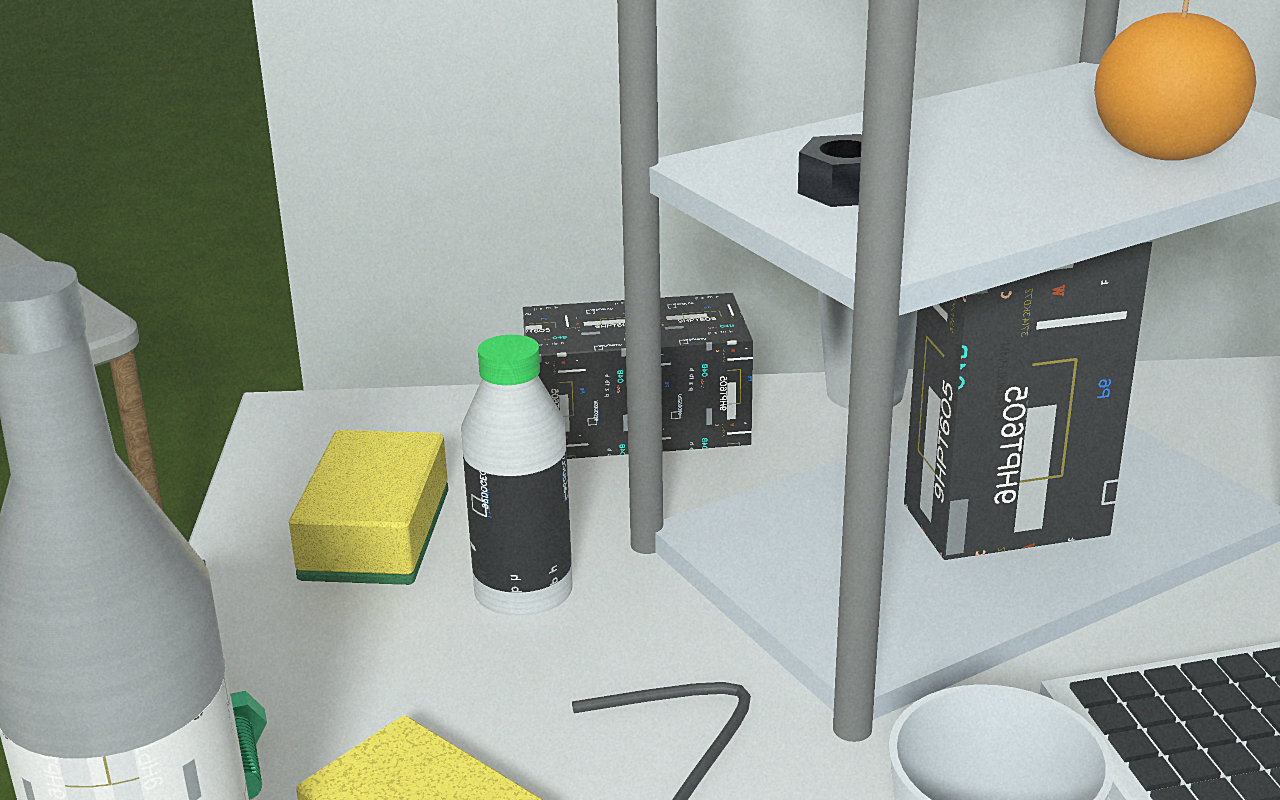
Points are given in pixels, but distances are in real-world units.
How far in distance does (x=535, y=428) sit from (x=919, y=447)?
0.704ft

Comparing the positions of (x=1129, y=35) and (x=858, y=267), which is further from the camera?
(x=1129, y=35)

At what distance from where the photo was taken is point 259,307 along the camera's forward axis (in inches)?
116.19

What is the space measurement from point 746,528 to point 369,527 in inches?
8.01

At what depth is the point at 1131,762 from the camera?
2.313ft

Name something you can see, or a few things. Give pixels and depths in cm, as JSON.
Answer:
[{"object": "box", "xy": [689, 372], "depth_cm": 95.9}]

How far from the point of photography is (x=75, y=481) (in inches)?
19.62

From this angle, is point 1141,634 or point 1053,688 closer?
point 1053,688

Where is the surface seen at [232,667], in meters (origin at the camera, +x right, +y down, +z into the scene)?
(-0.203, 0.133, 0.803)

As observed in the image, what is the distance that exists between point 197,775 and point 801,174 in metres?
0.38

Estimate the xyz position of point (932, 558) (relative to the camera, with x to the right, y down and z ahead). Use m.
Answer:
(0.155, 0.084, 0.854)

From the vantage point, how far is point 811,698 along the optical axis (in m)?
0.77

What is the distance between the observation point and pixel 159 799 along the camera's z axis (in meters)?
0.54

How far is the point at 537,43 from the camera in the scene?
1212mm

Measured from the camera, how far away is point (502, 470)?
0.80 metres

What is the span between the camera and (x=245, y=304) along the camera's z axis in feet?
9.72

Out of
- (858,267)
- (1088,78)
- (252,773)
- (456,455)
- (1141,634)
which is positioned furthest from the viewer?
(456,455)

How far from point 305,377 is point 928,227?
74.9cm
